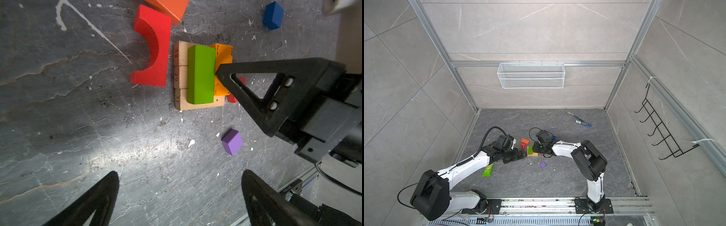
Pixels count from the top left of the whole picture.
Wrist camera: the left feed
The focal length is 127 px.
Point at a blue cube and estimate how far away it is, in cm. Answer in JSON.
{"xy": [273, 15], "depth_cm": 21.2}
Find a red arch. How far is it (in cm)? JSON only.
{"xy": [157, 49], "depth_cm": 11.9}
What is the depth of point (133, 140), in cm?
14.5
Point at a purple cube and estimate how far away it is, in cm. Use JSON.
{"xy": [232, 141], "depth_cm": 20.8}
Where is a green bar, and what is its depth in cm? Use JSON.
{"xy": [201, 74], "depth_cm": 14.2}
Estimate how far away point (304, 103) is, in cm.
10.1
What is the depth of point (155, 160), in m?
0.163
